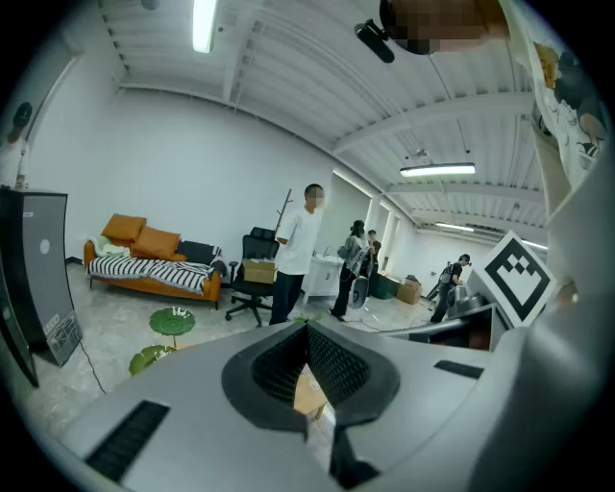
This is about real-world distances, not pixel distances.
[INFO] the spot at pixel (240, 283) to the spot at pixel (415, 301) dist: 4.6 meters
[INFO] the spot at pixel (380, 149) to the spot at pixel (220, 298) dist: 3.5 meters
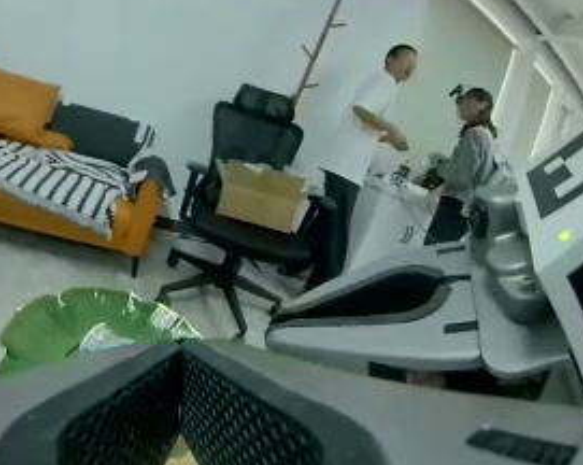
[INFO] the spot at pixel (205, 263) to the spot at pixel (308, 158) dist: 1.0 meters
[INFO] the spot at pixel (26, 250) to the spot at pixel (272, 117) dist: 1.5 meters
